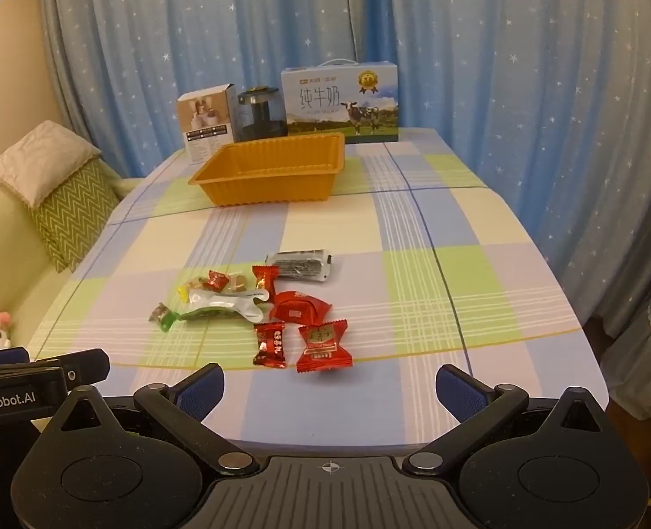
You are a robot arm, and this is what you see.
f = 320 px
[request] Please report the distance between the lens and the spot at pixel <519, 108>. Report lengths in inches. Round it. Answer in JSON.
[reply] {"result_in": 30}
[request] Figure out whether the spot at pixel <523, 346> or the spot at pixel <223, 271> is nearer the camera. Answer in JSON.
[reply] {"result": "spot at pixel <523, 346>"}
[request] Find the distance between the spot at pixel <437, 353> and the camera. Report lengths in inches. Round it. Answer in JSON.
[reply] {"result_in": 12}
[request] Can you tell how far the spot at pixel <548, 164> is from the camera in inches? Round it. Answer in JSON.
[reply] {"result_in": 34}
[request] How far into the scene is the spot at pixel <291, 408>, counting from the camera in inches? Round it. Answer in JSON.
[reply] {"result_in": 11}
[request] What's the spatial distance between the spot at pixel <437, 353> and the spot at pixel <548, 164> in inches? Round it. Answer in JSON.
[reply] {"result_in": 37}
